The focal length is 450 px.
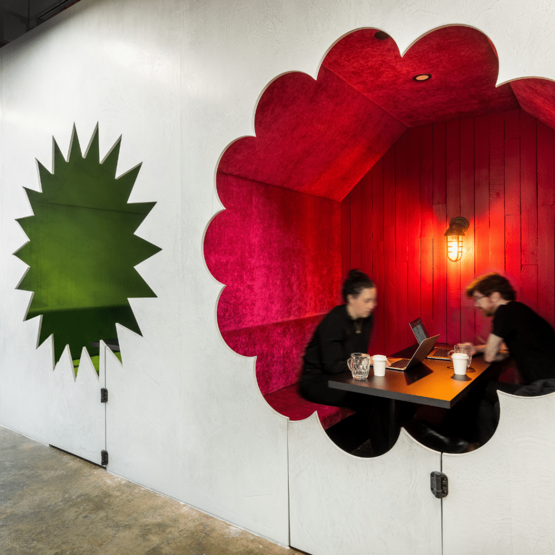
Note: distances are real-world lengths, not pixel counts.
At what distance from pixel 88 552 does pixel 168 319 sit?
133 cm

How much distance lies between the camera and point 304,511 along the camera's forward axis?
90.7 inches

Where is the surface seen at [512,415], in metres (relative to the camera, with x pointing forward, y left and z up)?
(1.77, -0.93, -0.55)

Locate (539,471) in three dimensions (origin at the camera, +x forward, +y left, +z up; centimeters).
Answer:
(172, -101, -75)

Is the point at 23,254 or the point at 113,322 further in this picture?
the point at 23,254

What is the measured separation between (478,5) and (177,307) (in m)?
2.20

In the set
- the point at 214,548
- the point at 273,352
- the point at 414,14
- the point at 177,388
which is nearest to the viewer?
the point at 414,14

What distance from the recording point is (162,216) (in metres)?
2.91

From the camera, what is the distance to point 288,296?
3934mm

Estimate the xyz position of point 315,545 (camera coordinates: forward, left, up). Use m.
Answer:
(2.26, -0.19, -1.36)

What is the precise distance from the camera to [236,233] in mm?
3420

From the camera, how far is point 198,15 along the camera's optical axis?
2.73 m

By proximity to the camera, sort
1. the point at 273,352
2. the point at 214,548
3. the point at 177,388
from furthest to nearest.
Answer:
the point at 273,352 → the point at 177,388 → the point at 214,548

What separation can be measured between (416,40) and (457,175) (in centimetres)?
226

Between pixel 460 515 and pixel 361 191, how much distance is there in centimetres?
318

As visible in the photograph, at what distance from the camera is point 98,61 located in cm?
337

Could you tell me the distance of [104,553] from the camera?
92.4 inches

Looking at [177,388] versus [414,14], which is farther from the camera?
[177,388]

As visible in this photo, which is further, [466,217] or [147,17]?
[466,217]

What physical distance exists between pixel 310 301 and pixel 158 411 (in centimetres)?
181

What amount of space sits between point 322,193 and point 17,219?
2.85 metres

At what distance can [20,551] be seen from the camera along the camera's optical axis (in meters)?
2.37

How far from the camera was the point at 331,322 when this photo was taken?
2.77m
